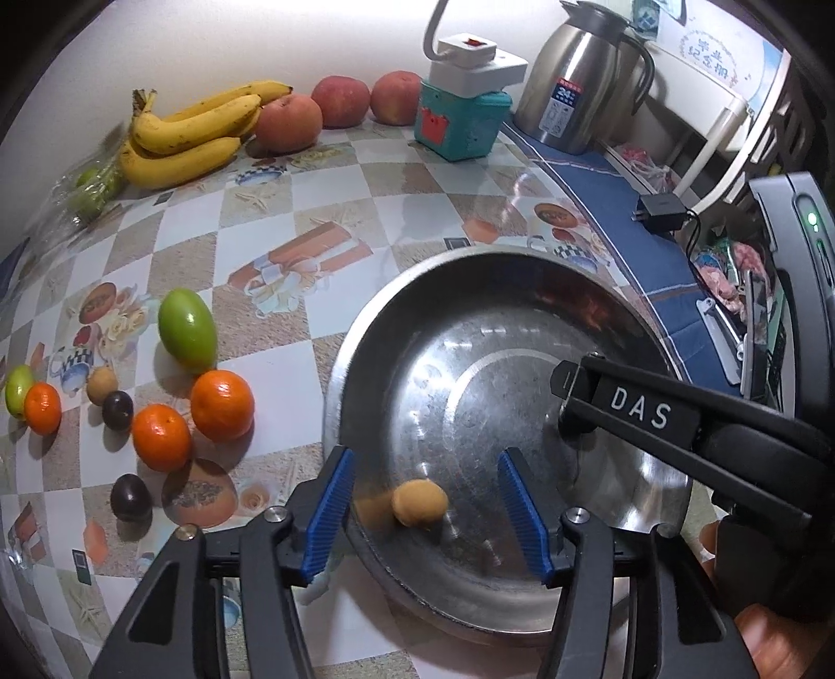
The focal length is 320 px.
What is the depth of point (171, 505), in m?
0.129
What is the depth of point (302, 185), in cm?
24.0
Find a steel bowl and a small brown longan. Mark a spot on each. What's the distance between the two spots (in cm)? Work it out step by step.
Steel bowl: pixel (444, 366), depth ≈ 19.2 cm
Small brown longan: pixel (418, 503), depth ≈ 13.8 cm
Difference across the image ≈ 6.4 cm
Depth difference = 19.2 − 13.8 = 5.4 cm
Distance = √(difference across the image² + depth difference²) = √(6.4² + 5.4²) = 8.4 cm
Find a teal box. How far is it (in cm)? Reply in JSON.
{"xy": [459, 128], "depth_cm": 25.5}
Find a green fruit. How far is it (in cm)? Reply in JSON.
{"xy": [187, 324], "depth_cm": 14.2}
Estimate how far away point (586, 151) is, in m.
0.397
